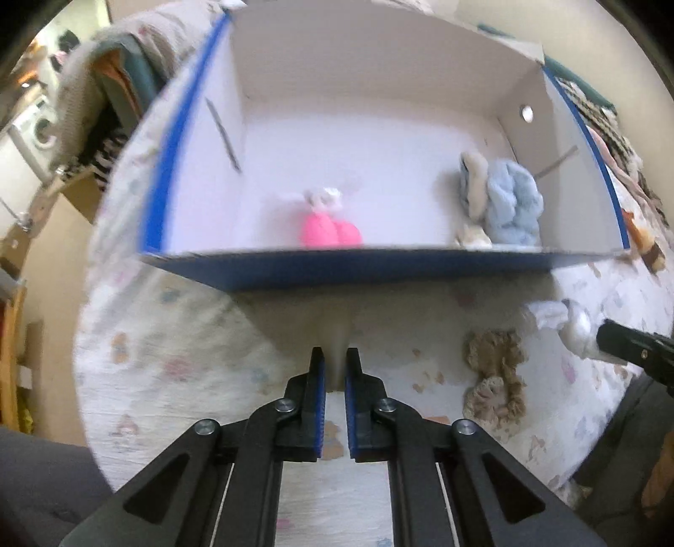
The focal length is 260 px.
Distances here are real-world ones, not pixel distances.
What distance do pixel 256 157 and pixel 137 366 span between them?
0.684ft

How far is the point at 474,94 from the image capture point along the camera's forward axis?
0.218 metres

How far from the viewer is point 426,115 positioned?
23.7 centimetres

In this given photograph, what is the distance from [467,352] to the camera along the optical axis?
6.96 inches

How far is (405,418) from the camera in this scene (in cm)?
7.2

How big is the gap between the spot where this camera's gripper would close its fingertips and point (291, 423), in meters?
0.058

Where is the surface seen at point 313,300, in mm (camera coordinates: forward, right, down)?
(186, -15, 10)

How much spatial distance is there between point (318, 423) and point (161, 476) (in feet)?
0.171

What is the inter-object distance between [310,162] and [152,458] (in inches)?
10.96

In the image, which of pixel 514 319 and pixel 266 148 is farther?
pixel 266 148

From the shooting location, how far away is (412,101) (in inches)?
9.45

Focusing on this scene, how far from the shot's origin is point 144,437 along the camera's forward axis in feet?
0.426

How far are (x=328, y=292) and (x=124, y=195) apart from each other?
0.248m

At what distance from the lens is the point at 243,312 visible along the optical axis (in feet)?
0.583

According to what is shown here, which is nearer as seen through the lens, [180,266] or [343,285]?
[180,266]

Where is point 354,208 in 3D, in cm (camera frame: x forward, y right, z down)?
(21.0, 1.6, -6.6)

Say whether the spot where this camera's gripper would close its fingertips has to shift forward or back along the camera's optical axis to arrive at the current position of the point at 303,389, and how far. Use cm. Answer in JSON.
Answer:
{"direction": "back", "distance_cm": 3.9}

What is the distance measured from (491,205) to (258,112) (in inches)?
9.74

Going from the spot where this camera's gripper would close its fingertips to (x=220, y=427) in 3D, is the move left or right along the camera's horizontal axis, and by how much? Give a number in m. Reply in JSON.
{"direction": "left", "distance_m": 0.036}

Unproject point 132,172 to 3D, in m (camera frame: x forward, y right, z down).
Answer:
(0.214, -0.237, -0.134)

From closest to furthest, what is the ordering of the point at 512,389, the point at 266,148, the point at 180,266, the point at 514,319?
the point at 180,266
the point at 512,389
the point at 514,319
the point at 266,148

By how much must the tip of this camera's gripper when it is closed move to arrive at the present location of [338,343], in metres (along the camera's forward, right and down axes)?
(0.042, 0.003, 0.004)

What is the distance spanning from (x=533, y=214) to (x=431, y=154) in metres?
0.118

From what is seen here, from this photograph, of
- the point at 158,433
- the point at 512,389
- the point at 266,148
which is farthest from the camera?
the point at 266,148

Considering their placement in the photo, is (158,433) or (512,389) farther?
(512,389)

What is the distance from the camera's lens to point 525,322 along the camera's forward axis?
0.188 metres

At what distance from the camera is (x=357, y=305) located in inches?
7.35
